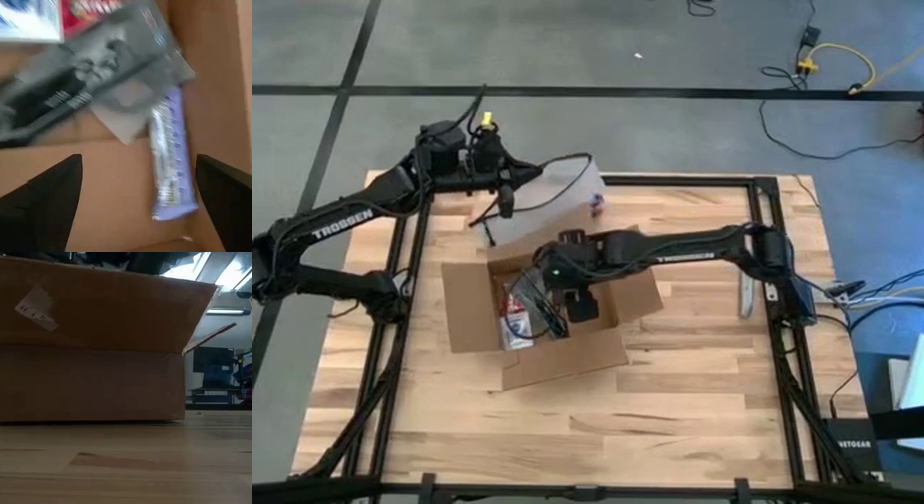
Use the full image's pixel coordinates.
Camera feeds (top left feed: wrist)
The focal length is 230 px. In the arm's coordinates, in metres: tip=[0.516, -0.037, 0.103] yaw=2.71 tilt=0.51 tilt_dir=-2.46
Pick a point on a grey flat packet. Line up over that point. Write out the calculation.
Grey flat packet: at (71, 83)
Going straight down, the gripper lands at: (104, 155)
Offset right in the picture ≈ -0.031 m
Offset up in the picture ≈ 0.062 m
Picture right, in the arm's axes = (cos(yaw), sin(yaw)) = (cos(2.71), sin(2.71)) = (-0.908, 0.418)
Picture up, in the arm's axes = (-sin(yaw), cos(yaw)) = (-0.418, -0.908)
Move = offset right × picture right + offset up × picture up = -0.031 × (-0.908, 0.418) + 0.062 × (-0.418, -0.908) = (0.002, -0.069) m
Goal = tip + move = (0.516, -0.037) + (0.002, -0.069) = (0.518, -0.106) m
Length of the move = √(0.002² + (-0.069)²) = 0.069 m
Lined up to begin with (within 0.02 m)? 0.069 ≥ 0.02, so no
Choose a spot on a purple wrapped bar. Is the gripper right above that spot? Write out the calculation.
Purple wrapped bar: at (168, 157)
Going straight down, the gripper lands at: (104, 155)
Offset right in the picture ≈ 0.057 m
Offset up in the picture ≈ -0.002 m
Picture right, in the arm's axes = (cos(yaw), sin(yaw)) = (cos(2.71), sin(2.71)) = (-0.908, 0.418)
Picture up, in the arm's axes = (-sin(yaw), cos(yaw)) = (-0.418, -0.908)
Move = offset right × picture right + offset up × picture up = 0.057 × (-0.908, 0.418) + (-0.002) × (-0.418, -0.908) = (-0.051, 0.026) m
Goal = tip + move = (0.516, -0.037) + (-0.051, 0.026) = (0.465, -0.011) m
Length of the move = √((-0.051)² + 0.026²) = 0.057 m
Lined up (within 0.02 m)? 0.057 ≥ 0.02, so no
